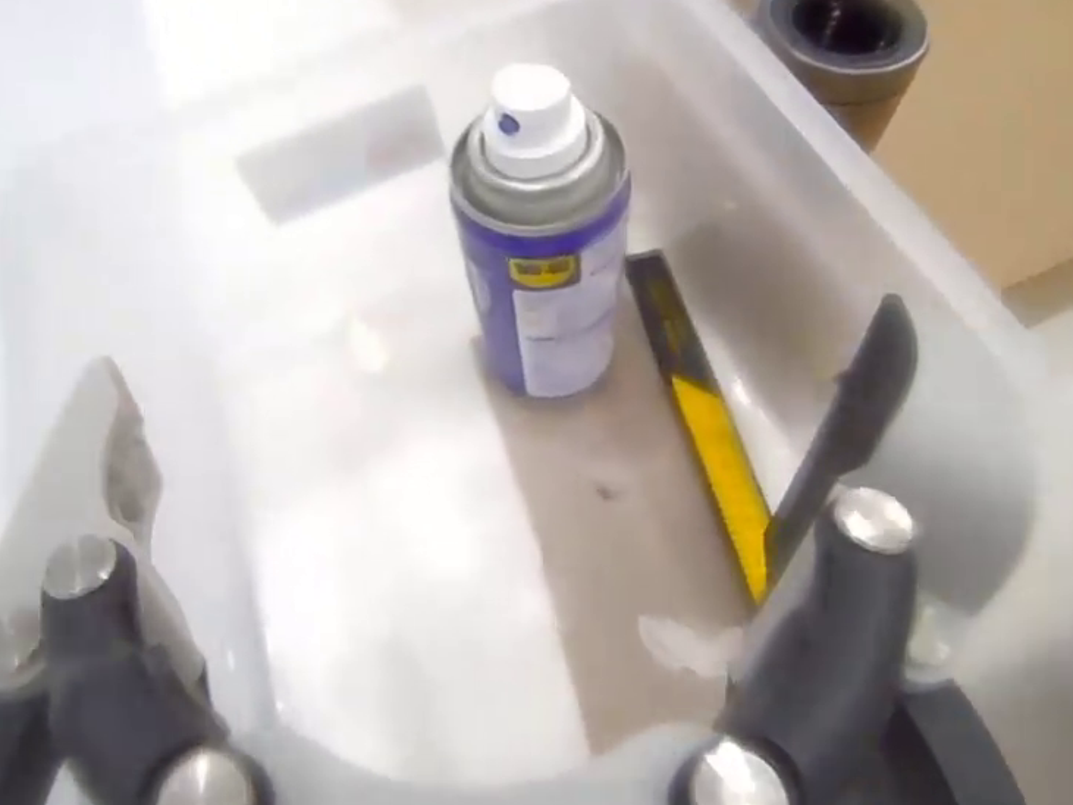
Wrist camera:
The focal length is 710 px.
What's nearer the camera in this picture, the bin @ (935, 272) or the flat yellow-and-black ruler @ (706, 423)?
the bin

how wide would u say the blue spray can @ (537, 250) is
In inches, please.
~1.6 inches

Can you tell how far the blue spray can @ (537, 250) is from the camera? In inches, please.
~6.5 inches

